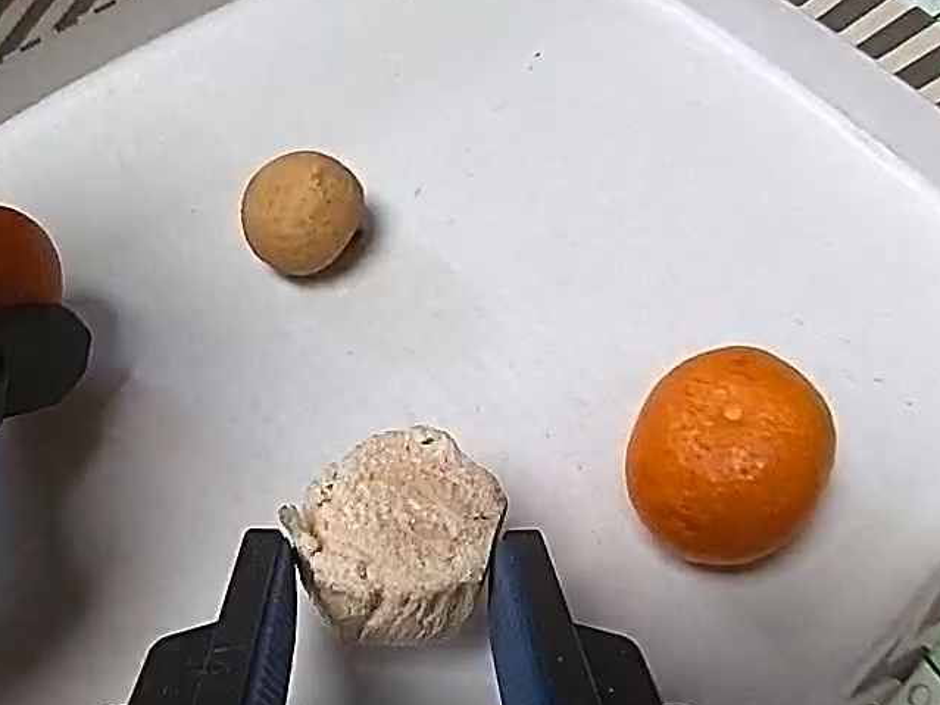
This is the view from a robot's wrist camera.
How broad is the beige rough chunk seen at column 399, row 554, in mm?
30
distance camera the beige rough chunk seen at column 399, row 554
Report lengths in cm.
11.5
